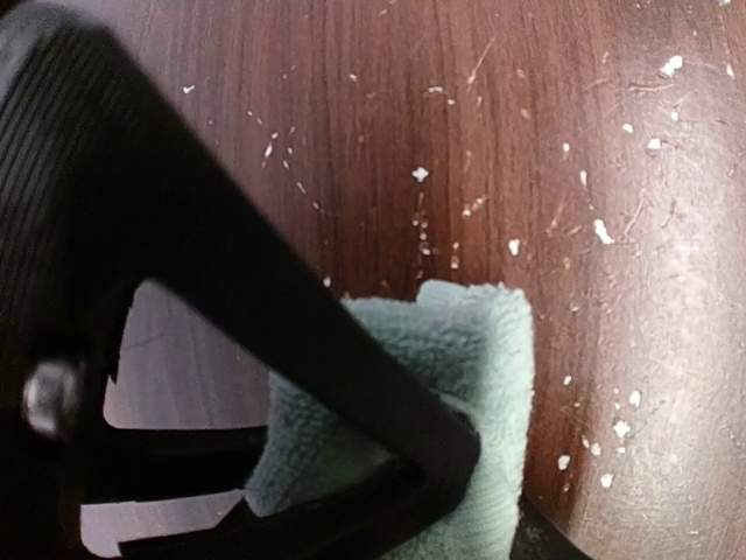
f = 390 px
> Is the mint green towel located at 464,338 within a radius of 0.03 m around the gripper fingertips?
nope
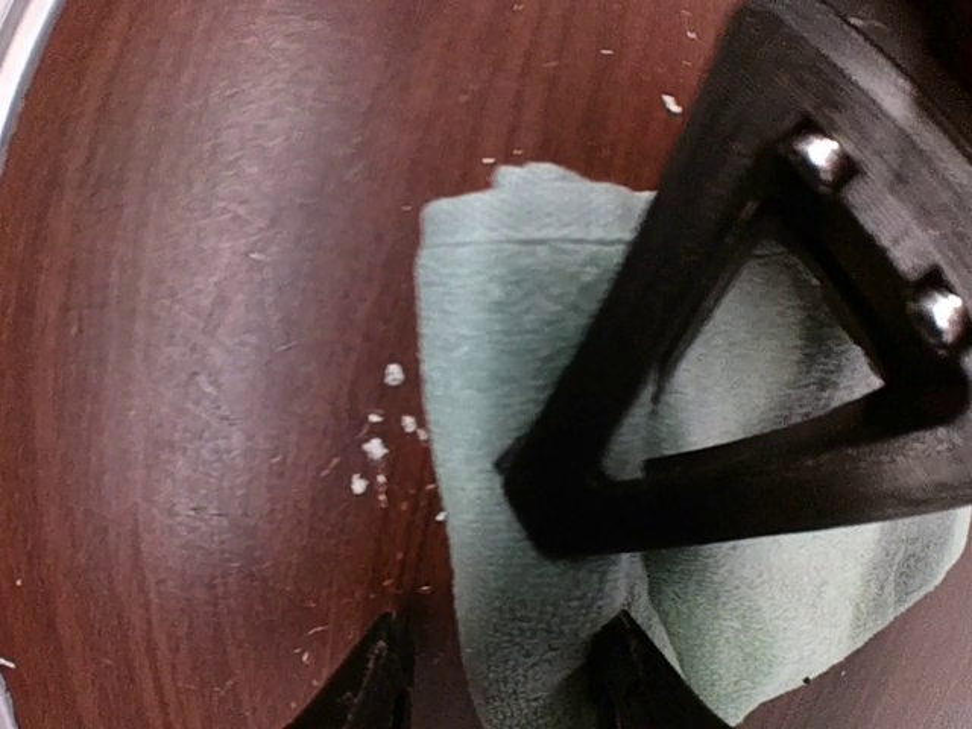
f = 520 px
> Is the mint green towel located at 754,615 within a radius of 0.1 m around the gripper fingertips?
yep
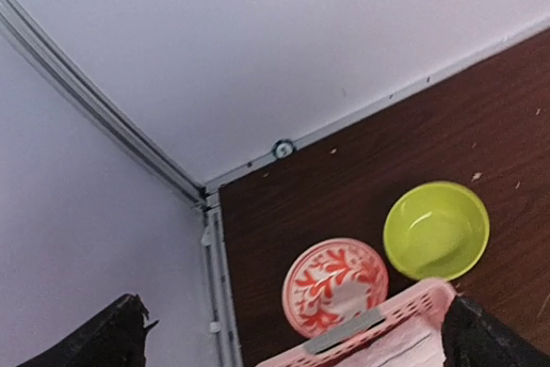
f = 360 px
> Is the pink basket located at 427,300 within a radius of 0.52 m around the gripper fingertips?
yep
